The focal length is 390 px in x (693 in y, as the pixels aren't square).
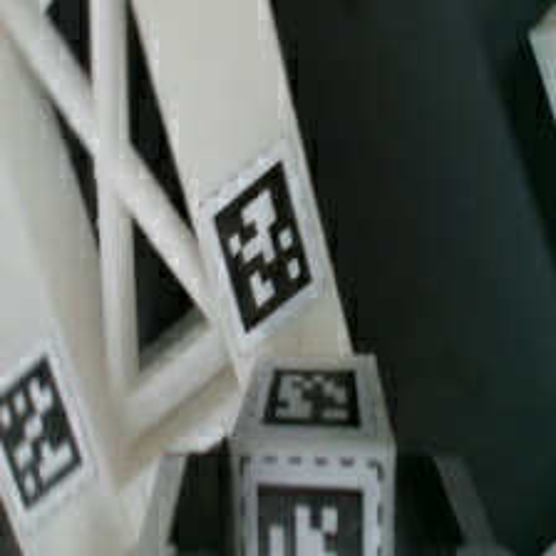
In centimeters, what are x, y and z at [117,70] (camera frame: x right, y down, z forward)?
(-4.7, -3.2, 11.2)

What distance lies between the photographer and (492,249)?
203 mm

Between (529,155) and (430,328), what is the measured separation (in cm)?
6.8

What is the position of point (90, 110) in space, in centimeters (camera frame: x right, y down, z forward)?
(-5.4, -2.6, 11.0)

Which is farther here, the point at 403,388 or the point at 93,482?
the point at 403,388

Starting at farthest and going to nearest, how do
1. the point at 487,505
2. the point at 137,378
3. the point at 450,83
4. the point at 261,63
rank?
the point at 487,505
the point at 450,83
the point at 137,378
the point at 261,63

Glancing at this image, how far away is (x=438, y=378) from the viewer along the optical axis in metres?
0.212

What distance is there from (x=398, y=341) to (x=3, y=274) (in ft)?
0.567

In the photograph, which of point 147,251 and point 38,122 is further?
point 147,251

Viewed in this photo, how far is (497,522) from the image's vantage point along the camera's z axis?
22.3cm

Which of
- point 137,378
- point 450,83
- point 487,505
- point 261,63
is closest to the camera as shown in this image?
point 261,63

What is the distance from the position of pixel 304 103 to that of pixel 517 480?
0.167 m

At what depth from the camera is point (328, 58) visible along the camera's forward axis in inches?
7.49

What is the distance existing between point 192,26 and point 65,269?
5.6 cm

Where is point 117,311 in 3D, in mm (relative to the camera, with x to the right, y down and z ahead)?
(-49, 6, 116)

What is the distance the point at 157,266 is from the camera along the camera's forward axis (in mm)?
203

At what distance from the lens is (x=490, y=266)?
0.204 meters

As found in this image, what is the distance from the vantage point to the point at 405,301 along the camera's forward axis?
0.676ft

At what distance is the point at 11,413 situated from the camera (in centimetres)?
11.0

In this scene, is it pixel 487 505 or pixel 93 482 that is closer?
pixel 93 482

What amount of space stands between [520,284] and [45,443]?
0.214 meters

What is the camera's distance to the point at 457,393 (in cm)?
21.3

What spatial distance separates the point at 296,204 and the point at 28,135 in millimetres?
78
